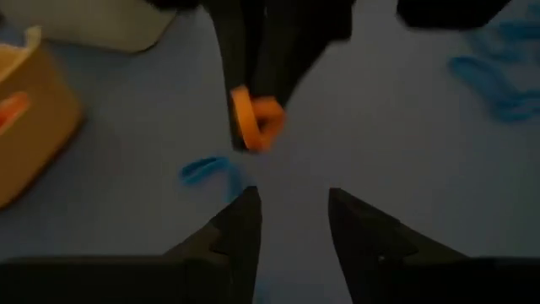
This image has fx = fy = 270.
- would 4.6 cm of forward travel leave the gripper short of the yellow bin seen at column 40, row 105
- yep
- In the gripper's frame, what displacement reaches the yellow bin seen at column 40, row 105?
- 18.4 cm to the left, 2.1 cm up, 10.5 cm forward
